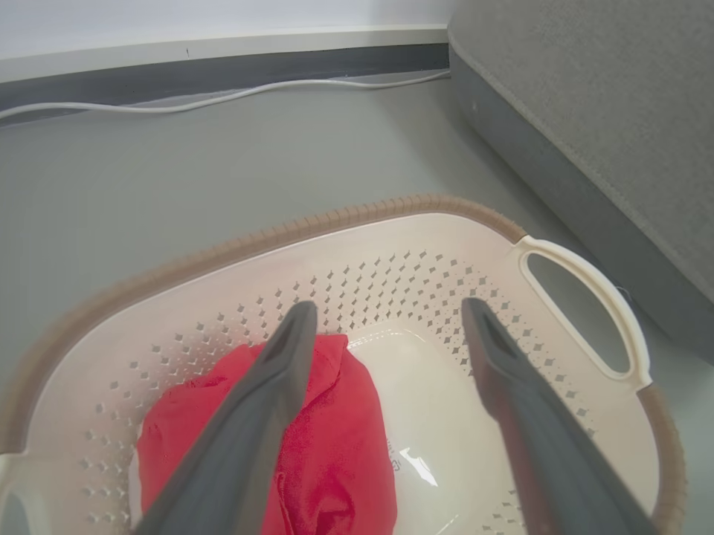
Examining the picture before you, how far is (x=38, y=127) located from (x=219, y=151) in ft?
0.62

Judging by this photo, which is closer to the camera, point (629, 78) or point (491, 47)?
point (629, 78)

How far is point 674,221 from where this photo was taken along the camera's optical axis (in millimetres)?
277

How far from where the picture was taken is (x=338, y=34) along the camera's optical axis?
555 millimetres

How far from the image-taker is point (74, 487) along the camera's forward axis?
19.3cm

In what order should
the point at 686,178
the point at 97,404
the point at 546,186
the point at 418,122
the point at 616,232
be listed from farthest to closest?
the point at 418,122, the point at 546,186, the point at 616,232, the point at 686,178, the point at 97,404

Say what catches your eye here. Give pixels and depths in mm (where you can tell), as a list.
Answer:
- clothing (338, 461)
- basket (367, 215): 253 mm
- white cable (161, 110)

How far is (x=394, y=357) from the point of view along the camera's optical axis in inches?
13.06

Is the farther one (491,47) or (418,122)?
(418,122)

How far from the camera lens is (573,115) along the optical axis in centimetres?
33.1

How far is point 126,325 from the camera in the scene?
0.705ft

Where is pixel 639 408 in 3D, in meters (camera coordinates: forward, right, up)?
(0.172, 0.152, -0.076)

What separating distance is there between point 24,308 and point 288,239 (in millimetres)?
256

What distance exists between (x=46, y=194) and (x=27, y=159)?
5.5cm

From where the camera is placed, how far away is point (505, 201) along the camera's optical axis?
0.50 meters

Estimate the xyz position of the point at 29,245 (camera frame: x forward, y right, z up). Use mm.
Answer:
(351, -298, 20)

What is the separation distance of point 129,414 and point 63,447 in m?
0.05

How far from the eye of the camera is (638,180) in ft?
0.97
